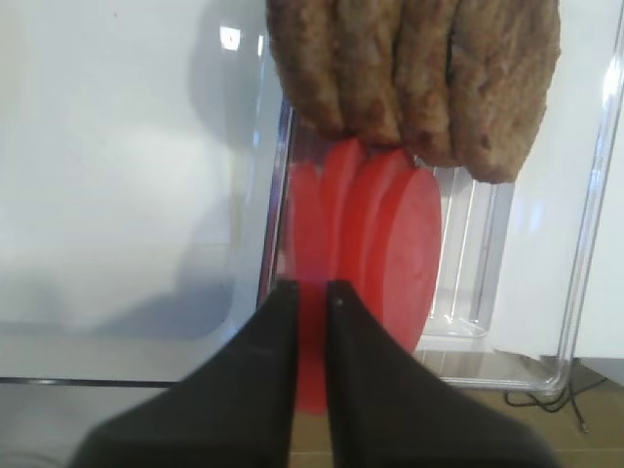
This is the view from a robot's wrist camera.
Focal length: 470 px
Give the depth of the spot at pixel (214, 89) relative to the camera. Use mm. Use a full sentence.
Judging by eye, the spot at pixel (214, 89) is 203 millimetres from the camera.
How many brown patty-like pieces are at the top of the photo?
Four pieces.
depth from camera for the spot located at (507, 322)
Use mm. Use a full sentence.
The camera is separated from the spot located at (507, 322) by 252 millimetres.
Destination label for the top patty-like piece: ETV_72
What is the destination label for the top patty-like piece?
The destination label is ETV_72.
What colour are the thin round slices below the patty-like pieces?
The slices are red.
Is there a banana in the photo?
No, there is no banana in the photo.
